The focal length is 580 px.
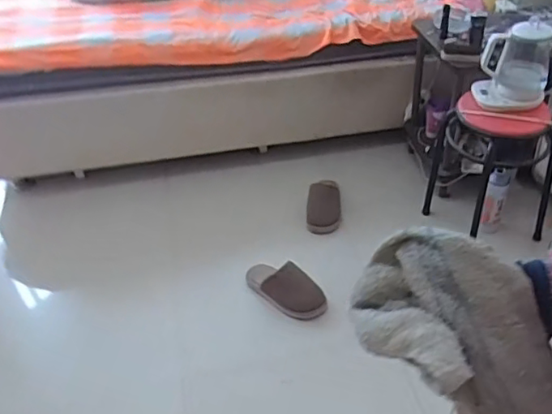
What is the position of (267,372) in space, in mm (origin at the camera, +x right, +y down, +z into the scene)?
(-22, 493, 1741)

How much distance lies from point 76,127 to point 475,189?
1.443 meters

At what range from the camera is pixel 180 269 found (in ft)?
7.883

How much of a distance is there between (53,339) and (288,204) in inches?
39.19

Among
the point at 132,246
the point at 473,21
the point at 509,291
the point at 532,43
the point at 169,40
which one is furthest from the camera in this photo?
the point at 132,246

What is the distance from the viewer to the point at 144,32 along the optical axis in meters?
2.132

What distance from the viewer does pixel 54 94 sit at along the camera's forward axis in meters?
2.116

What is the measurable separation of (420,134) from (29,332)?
161.7 centimetres

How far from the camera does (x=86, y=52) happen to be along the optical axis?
2.090 metres

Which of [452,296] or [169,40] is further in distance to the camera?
[169,40]

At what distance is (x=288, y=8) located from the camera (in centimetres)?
236.7

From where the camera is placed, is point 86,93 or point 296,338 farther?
point 86,93

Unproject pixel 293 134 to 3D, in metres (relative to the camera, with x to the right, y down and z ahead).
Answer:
(0.077, -0.284, 2.361)

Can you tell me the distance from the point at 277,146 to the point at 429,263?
1940 mm

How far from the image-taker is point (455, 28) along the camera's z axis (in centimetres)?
207.0

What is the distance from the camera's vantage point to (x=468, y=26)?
1.953 m

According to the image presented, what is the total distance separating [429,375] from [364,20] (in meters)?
2.015

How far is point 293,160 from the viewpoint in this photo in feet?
7.745

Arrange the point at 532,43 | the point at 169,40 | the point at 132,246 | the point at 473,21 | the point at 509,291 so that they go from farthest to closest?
the point at 132,246
the point at 169,40
the point at 473,21
the point at 532,43
the point at 509,291

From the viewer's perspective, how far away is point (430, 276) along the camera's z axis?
46.8cm

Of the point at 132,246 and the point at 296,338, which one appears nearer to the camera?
the point at 296,338

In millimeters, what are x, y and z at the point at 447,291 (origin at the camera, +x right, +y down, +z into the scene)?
(139, 69, 456)

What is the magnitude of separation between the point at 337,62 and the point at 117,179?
37.00 inches
